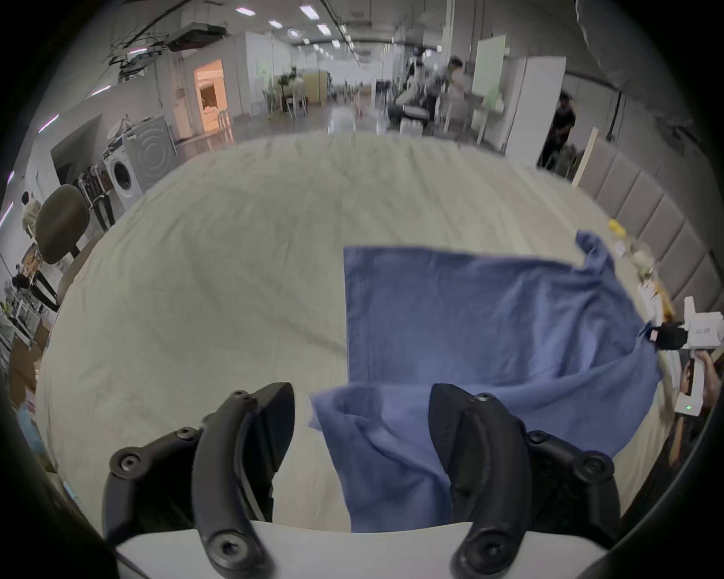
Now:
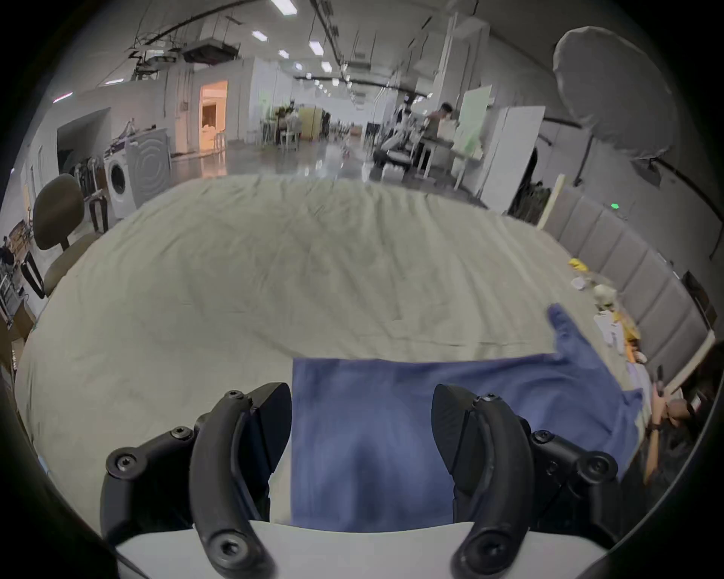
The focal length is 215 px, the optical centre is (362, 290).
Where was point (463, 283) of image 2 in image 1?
[521, 241]
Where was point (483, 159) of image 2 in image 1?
[506, 112]
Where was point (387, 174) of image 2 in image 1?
[406, 130]
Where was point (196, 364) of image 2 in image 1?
[211, 367]
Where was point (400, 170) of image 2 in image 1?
[418, 125]
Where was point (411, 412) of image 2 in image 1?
hidden
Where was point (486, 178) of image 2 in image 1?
[510, 132]
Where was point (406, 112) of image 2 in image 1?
[418, 65]
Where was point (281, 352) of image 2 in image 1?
[320, 342]
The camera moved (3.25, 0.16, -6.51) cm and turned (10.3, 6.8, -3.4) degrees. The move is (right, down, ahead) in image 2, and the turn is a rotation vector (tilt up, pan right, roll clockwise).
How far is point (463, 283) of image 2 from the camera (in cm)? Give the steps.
In image 1: (521, 241)
Lens distortion: too large to triangulate
Depth ≈ 38.1 cm
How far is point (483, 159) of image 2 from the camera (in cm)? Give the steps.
In image 1: (506, 112)
Lens distortion: too large to triangulate
Depth ≈ 285.8 cm
